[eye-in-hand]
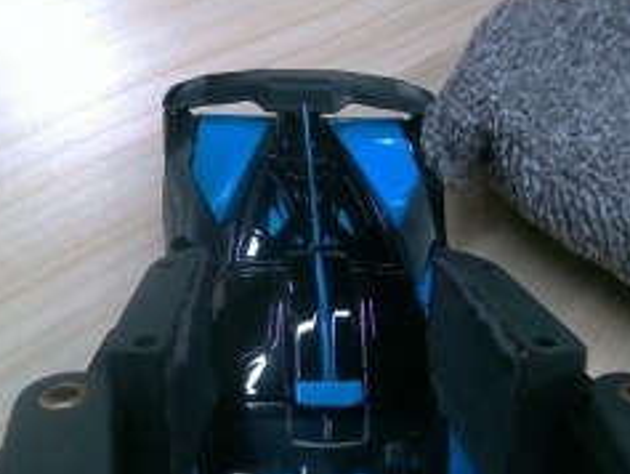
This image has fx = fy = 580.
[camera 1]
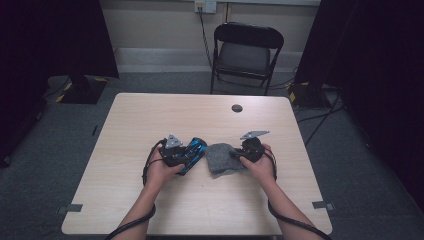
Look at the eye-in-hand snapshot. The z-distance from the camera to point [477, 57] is 159 mm.
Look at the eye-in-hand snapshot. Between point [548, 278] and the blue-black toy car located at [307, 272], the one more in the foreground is the blue-black toy car located at [307, 272].
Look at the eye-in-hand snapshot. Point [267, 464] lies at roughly 83 mm from the camera.
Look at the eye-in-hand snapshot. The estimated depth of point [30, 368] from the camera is 125 mm.
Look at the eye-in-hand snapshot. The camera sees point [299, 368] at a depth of 86 mm.
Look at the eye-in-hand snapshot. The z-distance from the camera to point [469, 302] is 81 mm.
